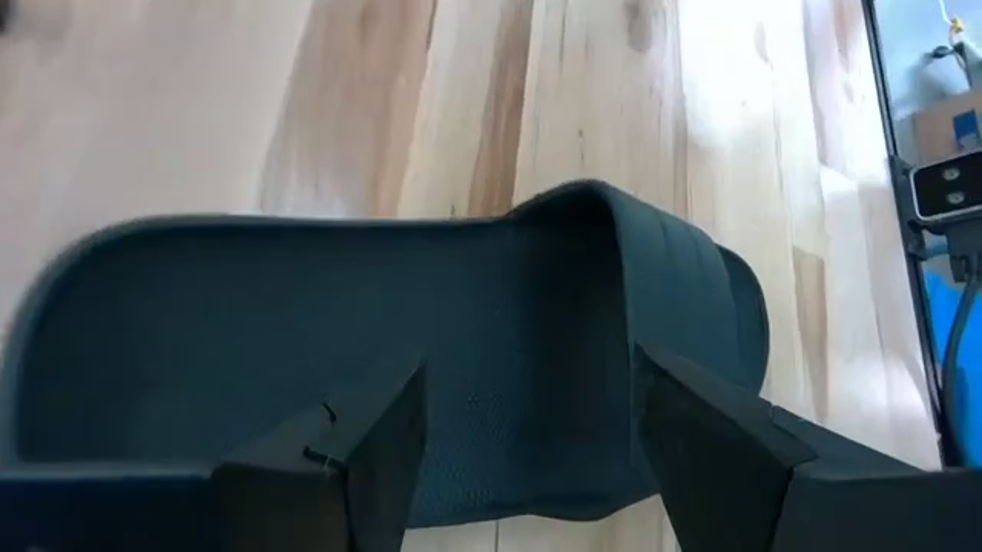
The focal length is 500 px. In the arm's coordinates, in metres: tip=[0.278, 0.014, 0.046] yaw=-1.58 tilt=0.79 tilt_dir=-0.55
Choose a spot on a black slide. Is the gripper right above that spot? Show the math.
Black slide: at (200, 321)
Going straight down, the gripper lands at: (438, 389)
Offset right in the picture ≈ -0.070 m
Offset up in the picture ≈ 0.016 m
Picture right, in the arm's axes = (cos(yaw), sin(yaw)) = (cos(-1.58), sin(-1.58)) = (-0.009, -1.000)
Picture up, in the arm's axes = (-sin(yaw), cos(yaw)) = (1.000, -0.009)
Move = offset right * picture right + offset up * picture up = -0.070 * (-0.009, -1.000) + 0.016 * (1.000, -0.009) = (0.017, 0.070) m
Goal = tip + move = (0.278, 0.014) + (0.017, 0.070) = (0.295, 0.084) m
Distance to move = sqrt(0.017^2 + 0.070^2) = 0.072 m
Lined up (within 0.02 m)? 0.072 >= 0.02, so no
